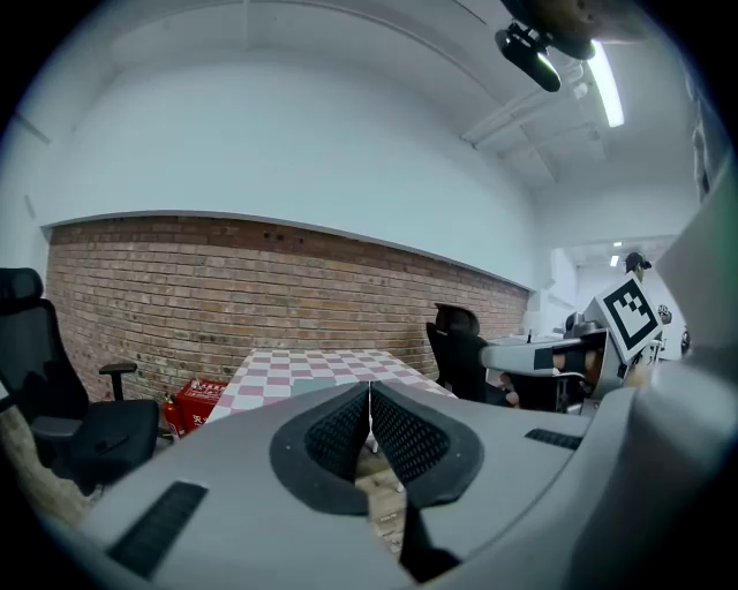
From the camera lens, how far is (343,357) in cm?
90.8

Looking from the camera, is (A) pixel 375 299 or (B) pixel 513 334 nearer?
(A) pixel 375 299

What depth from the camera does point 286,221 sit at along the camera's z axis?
783mm

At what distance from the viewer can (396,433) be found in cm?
7.4

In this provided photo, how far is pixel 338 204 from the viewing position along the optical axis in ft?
2.827

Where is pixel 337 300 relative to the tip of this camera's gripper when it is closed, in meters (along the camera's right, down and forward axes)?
(-0.185, -0.034, 0.904)

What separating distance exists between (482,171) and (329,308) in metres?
2.016

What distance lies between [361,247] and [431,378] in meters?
1.173

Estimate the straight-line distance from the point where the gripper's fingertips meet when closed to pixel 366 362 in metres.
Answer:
0.825

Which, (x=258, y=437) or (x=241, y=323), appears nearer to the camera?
(x=258, y=437)

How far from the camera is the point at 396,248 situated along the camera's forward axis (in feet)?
3.781

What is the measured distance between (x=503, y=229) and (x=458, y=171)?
805 mm

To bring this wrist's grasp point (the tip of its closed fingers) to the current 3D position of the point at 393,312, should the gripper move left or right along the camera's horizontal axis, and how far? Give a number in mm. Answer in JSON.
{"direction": "right", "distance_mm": 170}

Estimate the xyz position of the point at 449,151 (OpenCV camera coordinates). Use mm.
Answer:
(722, -1288, 1192)

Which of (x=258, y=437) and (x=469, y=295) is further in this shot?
(x=469, y=295)

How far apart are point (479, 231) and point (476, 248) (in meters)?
0.175

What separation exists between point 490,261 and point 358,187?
132.8 centimetres

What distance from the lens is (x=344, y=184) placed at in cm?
86.9

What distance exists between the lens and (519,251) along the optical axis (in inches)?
65.97

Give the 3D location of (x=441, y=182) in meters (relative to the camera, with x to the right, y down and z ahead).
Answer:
(0.568, -0.884, 1.147)

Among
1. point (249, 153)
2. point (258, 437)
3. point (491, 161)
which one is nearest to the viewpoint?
point (258, 437)

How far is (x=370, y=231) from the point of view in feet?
3.078

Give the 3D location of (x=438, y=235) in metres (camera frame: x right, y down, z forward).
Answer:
(0.501, -0.431, 1.137)

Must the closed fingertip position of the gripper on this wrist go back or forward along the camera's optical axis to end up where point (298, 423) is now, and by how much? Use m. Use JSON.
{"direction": "back", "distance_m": 0.053}

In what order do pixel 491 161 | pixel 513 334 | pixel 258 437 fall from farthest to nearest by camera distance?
pixel 513 334 > pixel 491 161 > pixel 258 437

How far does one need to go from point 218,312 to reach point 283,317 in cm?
35.7

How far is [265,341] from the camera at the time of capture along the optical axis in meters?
0.861
